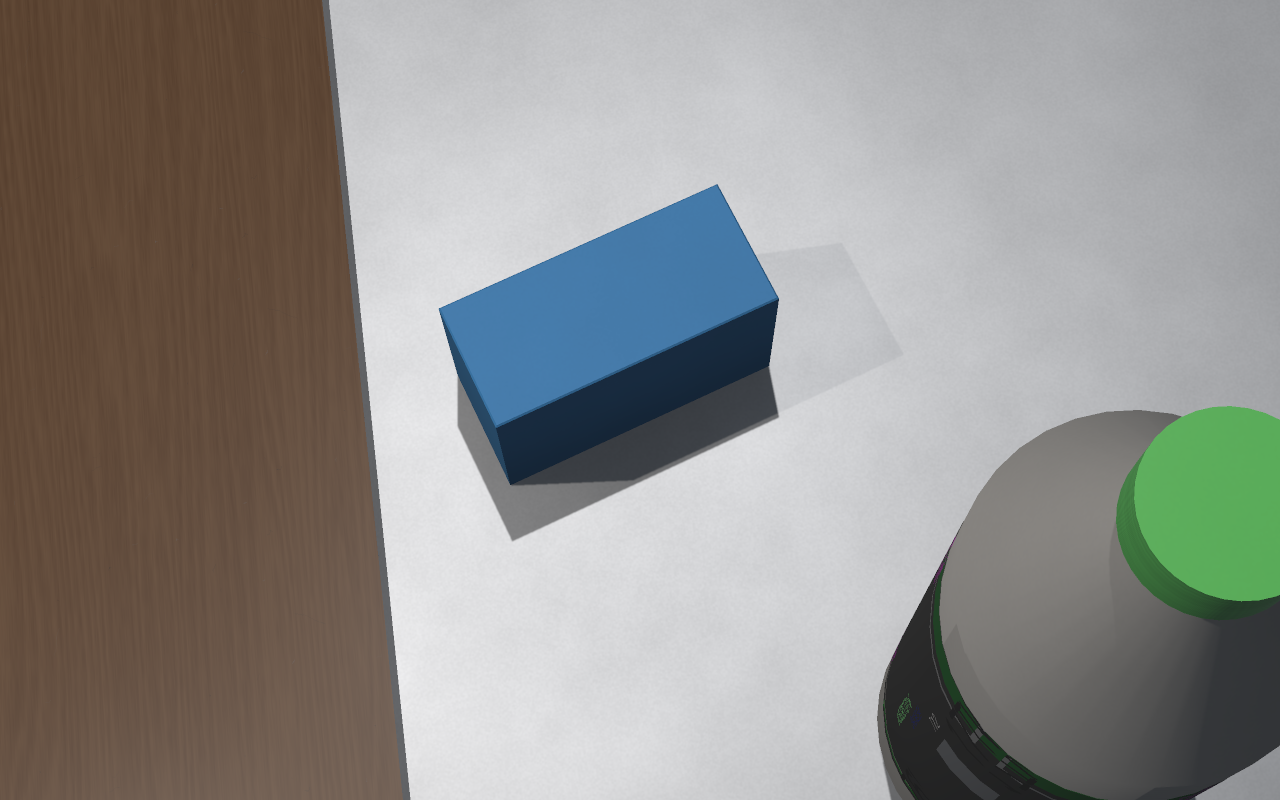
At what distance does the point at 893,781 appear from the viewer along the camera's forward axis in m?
0.489

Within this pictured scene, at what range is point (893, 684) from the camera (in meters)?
0.461

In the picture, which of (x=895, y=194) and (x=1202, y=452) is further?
(x=895, y=194)

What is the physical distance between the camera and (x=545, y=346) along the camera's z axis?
0.475m

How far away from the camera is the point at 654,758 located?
1.619 ft

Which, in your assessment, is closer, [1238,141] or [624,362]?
[624,362]

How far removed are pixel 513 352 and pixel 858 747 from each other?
125 mm

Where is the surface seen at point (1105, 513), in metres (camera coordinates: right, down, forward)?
(0.075, 0.018, 0.333)

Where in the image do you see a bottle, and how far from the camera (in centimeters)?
[1100,619], 33.4 centimeters

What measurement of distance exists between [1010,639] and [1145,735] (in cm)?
2.7

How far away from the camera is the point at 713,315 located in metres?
0.477

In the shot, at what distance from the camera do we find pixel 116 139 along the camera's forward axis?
1223mm

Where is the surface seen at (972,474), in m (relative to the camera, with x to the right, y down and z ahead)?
(0.082, 0.018, 0.515)

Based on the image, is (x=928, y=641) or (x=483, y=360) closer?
(x=928, y=641)

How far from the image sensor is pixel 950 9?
555 mm

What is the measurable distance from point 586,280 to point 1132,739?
184 millimetres

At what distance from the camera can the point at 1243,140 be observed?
542 millimetres

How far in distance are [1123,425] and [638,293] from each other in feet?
0.482
